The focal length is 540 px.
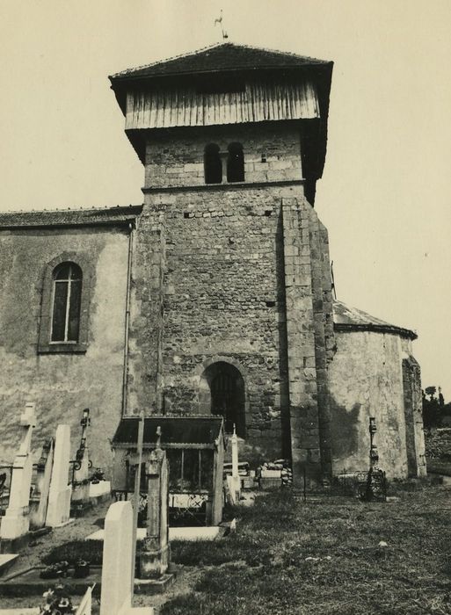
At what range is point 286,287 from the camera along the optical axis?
15.4m

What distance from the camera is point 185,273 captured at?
16047 mm

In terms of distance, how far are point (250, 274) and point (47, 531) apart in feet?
29.8

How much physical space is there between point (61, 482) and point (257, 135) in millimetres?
11756

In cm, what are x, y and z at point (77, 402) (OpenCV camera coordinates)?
(-414, 267, 1512)

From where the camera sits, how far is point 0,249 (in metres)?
16.6

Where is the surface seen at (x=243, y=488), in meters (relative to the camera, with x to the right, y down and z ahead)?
(0.46, 4.46, 13.34)

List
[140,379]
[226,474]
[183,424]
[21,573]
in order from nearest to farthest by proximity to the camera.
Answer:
[21,573], [183,424], [226,474], [140,379]

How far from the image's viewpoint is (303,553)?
289 inches

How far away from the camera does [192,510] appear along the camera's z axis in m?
9.84

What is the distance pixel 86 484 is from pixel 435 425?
4196cm

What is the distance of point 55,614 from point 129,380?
1090cm

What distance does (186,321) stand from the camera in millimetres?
15672

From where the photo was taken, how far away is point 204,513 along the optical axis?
31.9ft

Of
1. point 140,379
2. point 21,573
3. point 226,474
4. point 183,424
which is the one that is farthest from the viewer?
point 140,379

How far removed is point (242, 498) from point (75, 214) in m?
10.4

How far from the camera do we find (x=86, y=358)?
50.7 ft

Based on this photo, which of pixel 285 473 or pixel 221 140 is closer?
pixel 285 473

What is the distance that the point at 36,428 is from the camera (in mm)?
15133

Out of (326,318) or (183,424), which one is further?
(326,318)

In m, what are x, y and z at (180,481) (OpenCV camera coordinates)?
(-0.81, 3.17, 9.80)

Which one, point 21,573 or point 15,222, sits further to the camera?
point 15,222

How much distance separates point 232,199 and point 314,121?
138 inches
